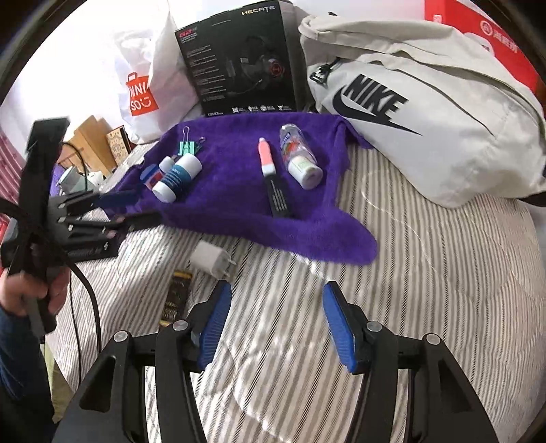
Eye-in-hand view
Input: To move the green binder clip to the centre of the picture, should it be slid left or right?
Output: right
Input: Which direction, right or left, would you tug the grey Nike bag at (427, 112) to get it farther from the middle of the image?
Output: right
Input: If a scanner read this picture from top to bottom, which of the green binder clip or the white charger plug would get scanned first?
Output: the green binder clip
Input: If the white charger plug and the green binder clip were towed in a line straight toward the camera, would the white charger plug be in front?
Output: yes
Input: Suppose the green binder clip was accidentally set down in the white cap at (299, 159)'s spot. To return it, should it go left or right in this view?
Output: left
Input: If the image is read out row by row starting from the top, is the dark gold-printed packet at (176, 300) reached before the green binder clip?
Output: no
